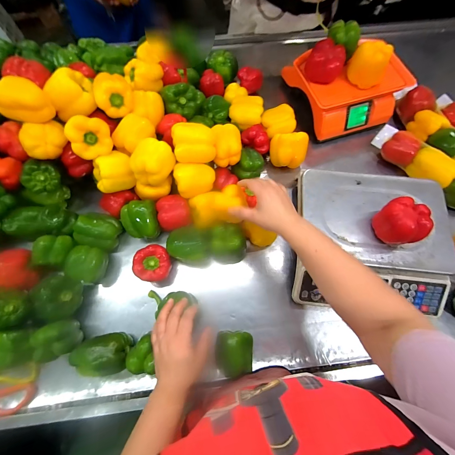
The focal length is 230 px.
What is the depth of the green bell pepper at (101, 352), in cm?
48.1
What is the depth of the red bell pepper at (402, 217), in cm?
49.0
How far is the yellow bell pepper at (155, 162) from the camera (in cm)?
52.5
